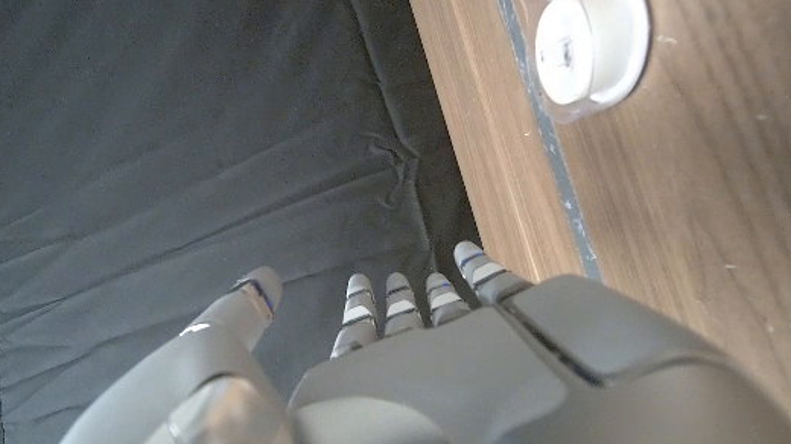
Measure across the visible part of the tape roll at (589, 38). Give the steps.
Physical span ≈ 4.9 cm
Edge pixels: (536, 38), (647, 38)
Span in the image = 647 − 536 = 111 px
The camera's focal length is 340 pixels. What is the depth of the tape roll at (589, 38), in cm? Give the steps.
Depth = focal length × physical span ÷ span in the image = 340 × 4.9 ÷ 111 = 15.0 cm
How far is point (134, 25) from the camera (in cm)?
59.5
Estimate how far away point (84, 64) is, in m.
0.60
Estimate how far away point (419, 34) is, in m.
0.51
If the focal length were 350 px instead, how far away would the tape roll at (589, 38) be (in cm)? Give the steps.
Depth = focal length × physical span ÷ span in the image = 350 × 4.9 ÷ 111 = 15.5 cm
